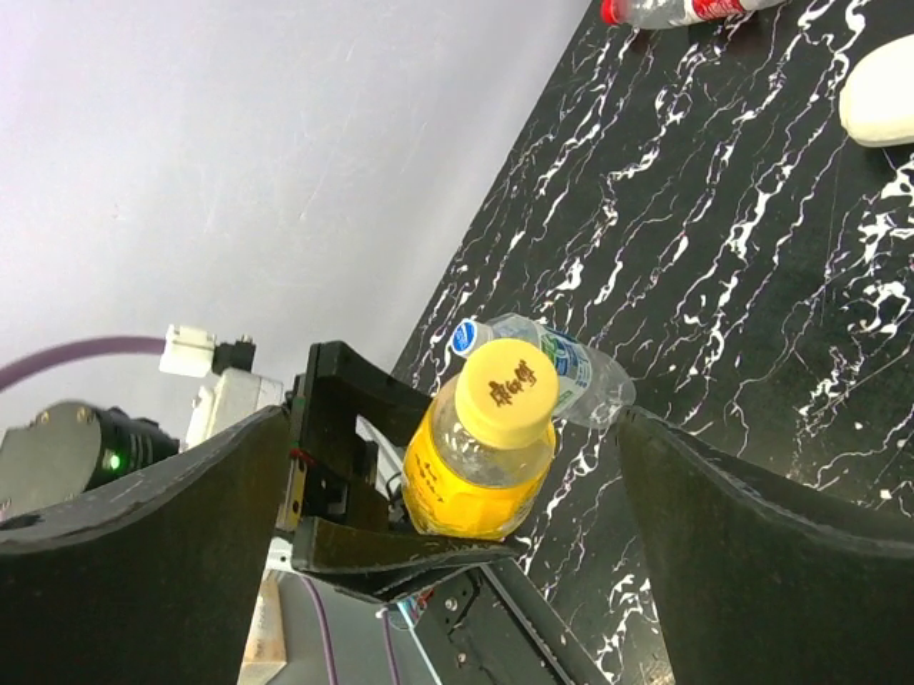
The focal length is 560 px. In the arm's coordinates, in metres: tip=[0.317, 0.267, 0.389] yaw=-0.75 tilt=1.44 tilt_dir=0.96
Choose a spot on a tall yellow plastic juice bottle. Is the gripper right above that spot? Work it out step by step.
Tall yellow plastic juice bottle: at (480, 453)
Spot straight below the gripper: (862, 560)
Gap right in the picture ≈ -0.029 m
Gap up in the picture ≈ 0.007 m
Picture right, in the arm's axes = (cos(yaw), sin(yaw)) = (cos(-0.75), sin(-0.75)) = (0.732, -0.682)
Picture up, in the arm's axes = (-sin(yaw), cos(yaw)) = (0.682, 0.732)
Move = gap right · picture right + gap up · picture up = -0.029 · (0.732, -0.682) + 0.007 · (0.682, 0.732) = (-0.016, 0.025) m
New position = tip + move = (0.317, 0.267) + (-0.016, 0.025) = (0.301, 0.292) m
Length of the move = √((-0.016)² + 0.025²) = 0.030 m
Lined up (within 0.02 m)? 0.030 ≥ 0.02, so no
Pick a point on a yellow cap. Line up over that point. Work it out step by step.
Yellow cap: at (506, 398)
Spot straight below the gripper: (862, 560)
Gap right in the picture ≈ 0.000 m
Gap up in the picture ≈ 0.013 m
Picture right, in the arm's axes = (cos(yaw), sin(yaw)) = (cos(-0.75), sin(-0.75)) = (0.732, -0.682)
Picture up, in the arm's axes = (-sin(yaw), cos(yaw)) = (0.682, 0.732)
Move = gap right · picture right + gap up · picture up = 0.000 · (0.732, -0.682) + 0.013 · (0.682, 0.732) = (0.009, 0.010) m
New position = tip + move = (0.317, 0.267) + (0.009, 0.010) = (0.326, 0.277) m
Length of the move = √(0.009² + 0.010²) = 0.013 m
Lined up to begin with (within 0.02 m)? 0.013 < 0.02, so yes
